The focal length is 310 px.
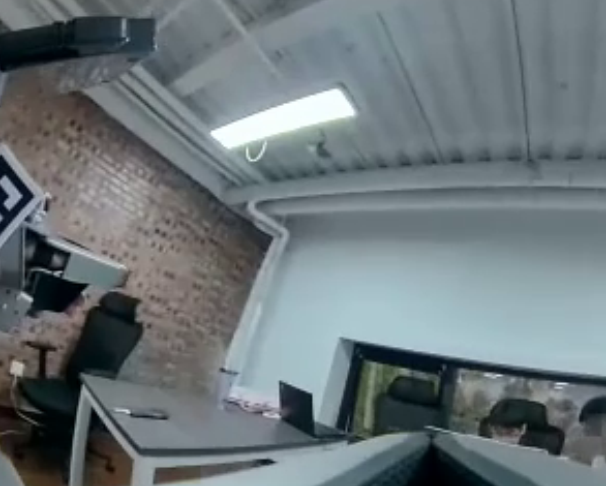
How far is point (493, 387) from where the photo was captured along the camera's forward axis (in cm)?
178.6

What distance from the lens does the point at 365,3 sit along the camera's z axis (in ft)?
4.172

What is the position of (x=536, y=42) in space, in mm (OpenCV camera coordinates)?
(1099, -1121, 1175)

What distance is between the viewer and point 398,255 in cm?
258.2

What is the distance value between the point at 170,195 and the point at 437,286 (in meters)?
2.450

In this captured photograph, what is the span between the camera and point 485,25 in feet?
4.158

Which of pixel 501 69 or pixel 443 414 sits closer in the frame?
pixel 501 69

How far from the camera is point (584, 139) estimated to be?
1.458 metres

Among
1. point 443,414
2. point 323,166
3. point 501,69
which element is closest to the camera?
point 501,69

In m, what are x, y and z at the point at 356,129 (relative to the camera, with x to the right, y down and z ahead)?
(0.386, -0.913, 2.444)

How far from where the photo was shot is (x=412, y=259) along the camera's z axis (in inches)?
97.41

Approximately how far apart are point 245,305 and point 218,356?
1.960ft

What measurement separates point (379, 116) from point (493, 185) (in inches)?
39.81

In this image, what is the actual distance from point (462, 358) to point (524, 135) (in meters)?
1.675

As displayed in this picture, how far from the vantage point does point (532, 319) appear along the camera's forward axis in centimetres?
165.4

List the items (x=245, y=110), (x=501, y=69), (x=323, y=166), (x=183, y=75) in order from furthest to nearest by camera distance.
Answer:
1. (x=323, y=166)
2. (x=245, y=110)
3. (x=183, y=75)
4. (x=501, y=69)

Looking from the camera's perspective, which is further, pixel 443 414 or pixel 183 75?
pixel 183 75

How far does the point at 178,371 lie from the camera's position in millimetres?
2839

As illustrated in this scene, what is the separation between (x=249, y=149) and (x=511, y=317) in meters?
2.670

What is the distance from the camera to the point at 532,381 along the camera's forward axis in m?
1.606

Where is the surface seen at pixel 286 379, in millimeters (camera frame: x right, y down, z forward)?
(-198, 1194, 2724)

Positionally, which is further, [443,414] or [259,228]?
[259,228]

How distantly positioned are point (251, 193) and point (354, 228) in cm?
103.0
